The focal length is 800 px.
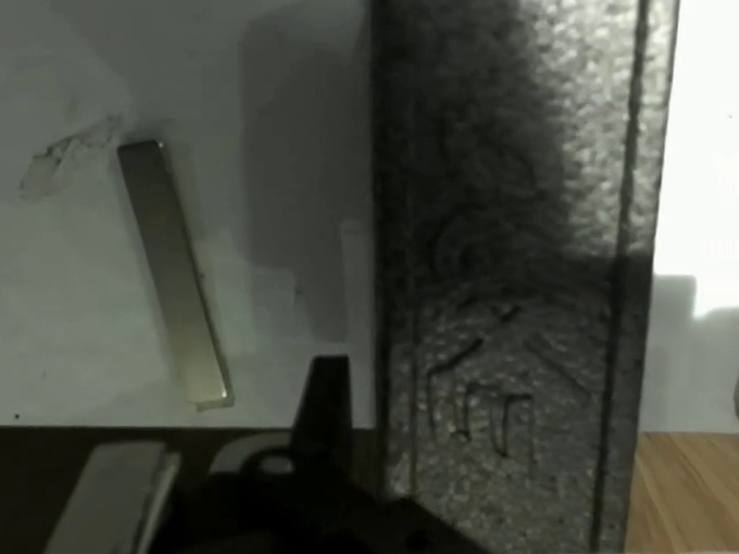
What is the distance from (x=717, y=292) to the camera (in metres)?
0.172

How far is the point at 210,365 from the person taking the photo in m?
0.187

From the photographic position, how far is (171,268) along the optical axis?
0.598 feet

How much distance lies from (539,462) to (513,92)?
0.069 m

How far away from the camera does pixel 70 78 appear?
176 millimetres

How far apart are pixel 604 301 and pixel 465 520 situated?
2.03 inches

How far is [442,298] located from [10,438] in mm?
584

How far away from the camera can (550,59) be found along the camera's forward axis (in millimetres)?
136

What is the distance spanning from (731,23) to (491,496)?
4.29 inches

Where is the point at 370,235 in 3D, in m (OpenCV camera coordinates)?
(0.000, -0.009, 0.179)

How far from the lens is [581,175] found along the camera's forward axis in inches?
5.50

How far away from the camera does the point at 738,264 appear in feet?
0.560

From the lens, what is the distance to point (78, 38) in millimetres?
174

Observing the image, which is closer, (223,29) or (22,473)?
(223,29)

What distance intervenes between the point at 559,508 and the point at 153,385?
98 mm

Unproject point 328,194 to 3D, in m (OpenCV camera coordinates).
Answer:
(-0.009, -0.018, 0.178)

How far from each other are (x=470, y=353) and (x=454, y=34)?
0.187 ft

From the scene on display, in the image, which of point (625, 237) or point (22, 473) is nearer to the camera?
point (625, 237)

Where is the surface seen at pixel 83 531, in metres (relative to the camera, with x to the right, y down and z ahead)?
(-0.034, 0.031, 0.098)

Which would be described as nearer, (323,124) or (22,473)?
(323,124)

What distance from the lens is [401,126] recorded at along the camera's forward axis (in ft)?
0.462
